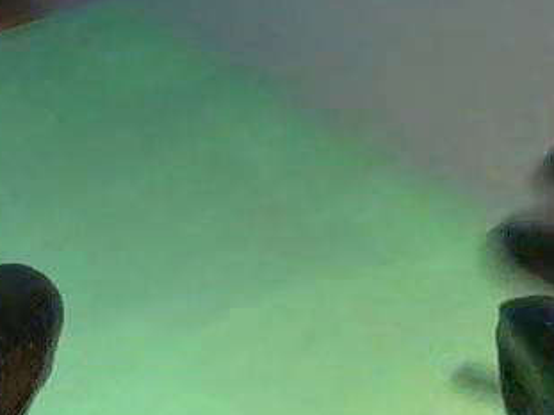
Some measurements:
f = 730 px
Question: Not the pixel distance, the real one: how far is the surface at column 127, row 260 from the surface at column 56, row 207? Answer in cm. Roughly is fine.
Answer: It comes to 8 centimetres.

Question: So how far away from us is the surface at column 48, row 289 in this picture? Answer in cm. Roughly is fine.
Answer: I'd say 10 centimetres.

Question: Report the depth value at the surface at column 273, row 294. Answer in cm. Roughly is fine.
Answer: Roughly 44 centimetres.

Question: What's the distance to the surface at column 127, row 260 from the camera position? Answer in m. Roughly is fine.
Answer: About 0.46 metres.

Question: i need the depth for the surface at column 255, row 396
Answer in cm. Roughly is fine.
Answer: The surface at column 255, row 396 sits about 38 centimetres away.

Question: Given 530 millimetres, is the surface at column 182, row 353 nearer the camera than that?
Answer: yes

